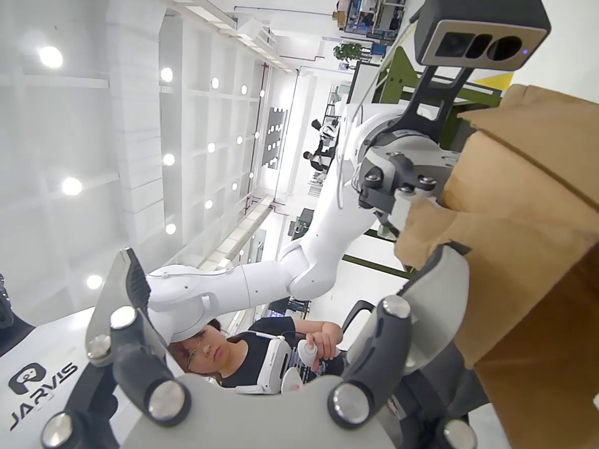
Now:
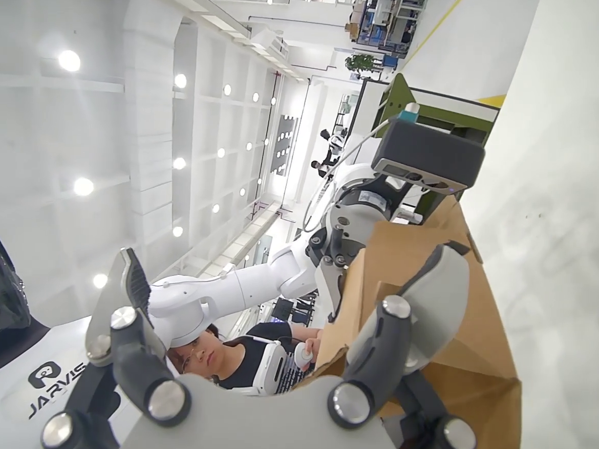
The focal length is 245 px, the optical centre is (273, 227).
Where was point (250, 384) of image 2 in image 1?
[254, 382]
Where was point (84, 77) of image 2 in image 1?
[67, 73]
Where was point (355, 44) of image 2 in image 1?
[342, 33]
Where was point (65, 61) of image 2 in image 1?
[47, 57]
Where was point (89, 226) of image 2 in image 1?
[80, 227]
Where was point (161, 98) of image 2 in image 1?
[148, 92]
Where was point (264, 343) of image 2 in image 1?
[267, 339]
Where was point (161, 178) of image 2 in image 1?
[151, 175]
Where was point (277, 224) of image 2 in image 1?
[271, 218]
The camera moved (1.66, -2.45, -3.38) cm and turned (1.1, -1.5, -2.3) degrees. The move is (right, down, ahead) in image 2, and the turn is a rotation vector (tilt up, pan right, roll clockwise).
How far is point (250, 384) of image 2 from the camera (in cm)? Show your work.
Same point in image 1: (254, 382)
Lens distortion: too large to triangulate
Depth by eye ≈ 72.8 cm
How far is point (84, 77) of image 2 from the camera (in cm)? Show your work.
Same point in image 1: (67, 73)
Lens distortion: too large to triangulate
Depth by eye ≈ 299.5 cm
